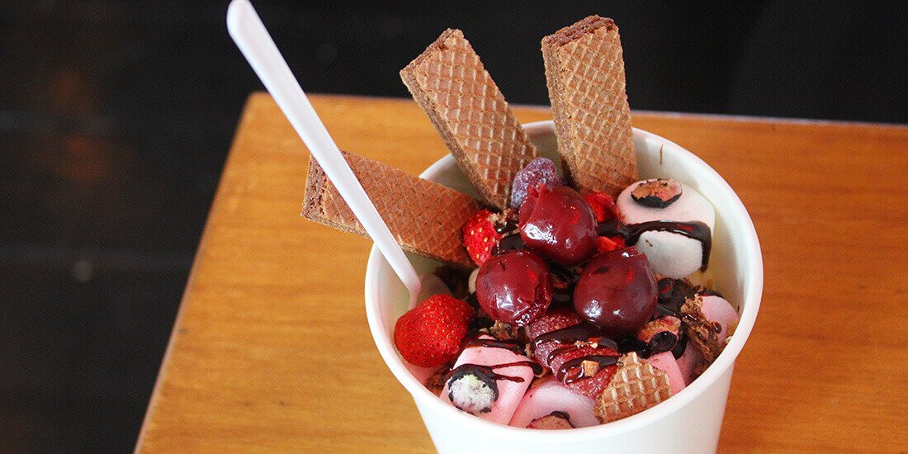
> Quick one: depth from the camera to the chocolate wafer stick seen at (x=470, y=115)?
14.0 in
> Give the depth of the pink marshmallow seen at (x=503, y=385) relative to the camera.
12.7 in
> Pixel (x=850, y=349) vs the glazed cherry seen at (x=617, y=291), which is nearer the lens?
the glazed cherry seen at (x=617, y=291)
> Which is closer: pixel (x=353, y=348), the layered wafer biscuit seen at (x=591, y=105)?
the layered wafer biscuit seen at (x=591, y=105)
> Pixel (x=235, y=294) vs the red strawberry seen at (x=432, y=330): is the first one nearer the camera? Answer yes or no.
no
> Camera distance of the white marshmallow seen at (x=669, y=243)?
13.5 in
